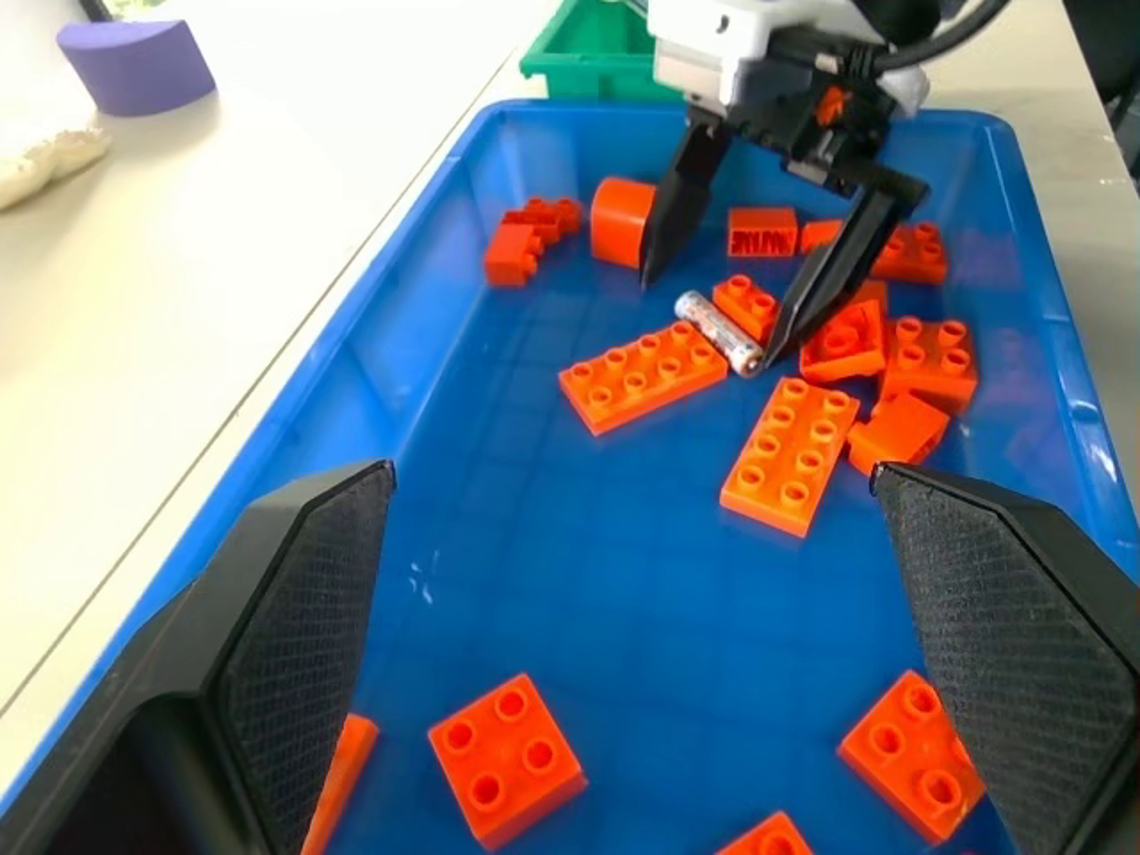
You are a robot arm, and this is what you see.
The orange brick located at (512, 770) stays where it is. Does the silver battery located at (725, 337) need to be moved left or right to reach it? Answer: left
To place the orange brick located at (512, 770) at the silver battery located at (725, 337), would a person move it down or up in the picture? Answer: up
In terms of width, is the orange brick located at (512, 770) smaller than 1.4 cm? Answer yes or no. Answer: no
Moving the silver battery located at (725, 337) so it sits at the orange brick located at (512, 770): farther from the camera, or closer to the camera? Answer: closer
